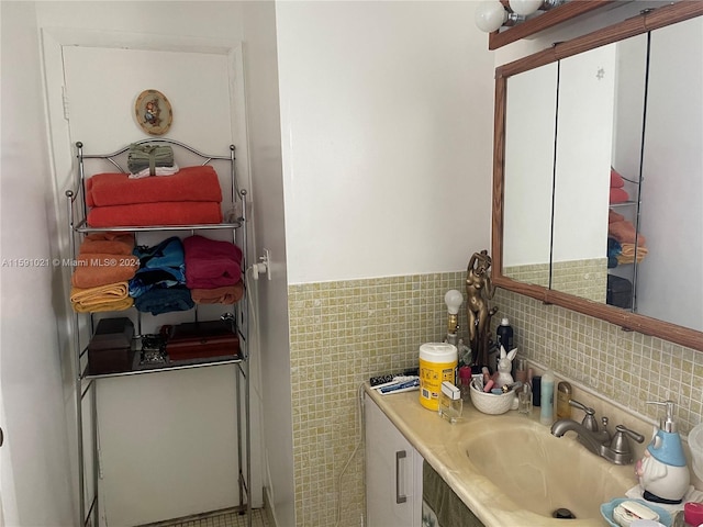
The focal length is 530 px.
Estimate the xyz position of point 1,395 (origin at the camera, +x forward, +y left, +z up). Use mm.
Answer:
(1239, 823, -311)

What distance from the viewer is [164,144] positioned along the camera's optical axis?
2100 mm

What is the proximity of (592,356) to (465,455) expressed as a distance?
0.42 metres

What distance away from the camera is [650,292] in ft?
3.57

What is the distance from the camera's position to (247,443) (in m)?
2.21

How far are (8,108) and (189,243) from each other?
74 cm

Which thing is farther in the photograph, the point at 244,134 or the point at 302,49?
the point at 244,134

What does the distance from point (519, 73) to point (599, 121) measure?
0.31 metres

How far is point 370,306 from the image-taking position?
167 centimetres

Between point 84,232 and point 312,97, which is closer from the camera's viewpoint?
point 312,97

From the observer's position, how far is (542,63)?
4.32ft

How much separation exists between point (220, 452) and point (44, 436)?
0.83 meters

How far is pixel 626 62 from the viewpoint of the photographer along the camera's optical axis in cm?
111

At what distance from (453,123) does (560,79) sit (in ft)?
1.41

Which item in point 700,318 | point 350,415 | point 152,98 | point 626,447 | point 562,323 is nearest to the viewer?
point 700,318

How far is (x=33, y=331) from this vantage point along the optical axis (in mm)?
1621

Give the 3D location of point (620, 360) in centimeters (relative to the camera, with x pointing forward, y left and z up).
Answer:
(126, -64, -23)

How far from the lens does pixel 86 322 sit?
83.1 inches

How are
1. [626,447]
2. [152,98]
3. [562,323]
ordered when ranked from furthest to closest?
1. [152,98]
2. [562,323]
3. [626,447]

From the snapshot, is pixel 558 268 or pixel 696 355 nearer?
pixel 696 355

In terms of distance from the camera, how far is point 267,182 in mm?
1825

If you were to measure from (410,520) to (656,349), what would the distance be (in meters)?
0.75

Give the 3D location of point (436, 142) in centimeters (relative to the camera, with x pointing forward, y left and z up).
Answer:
(166, -27, 38)
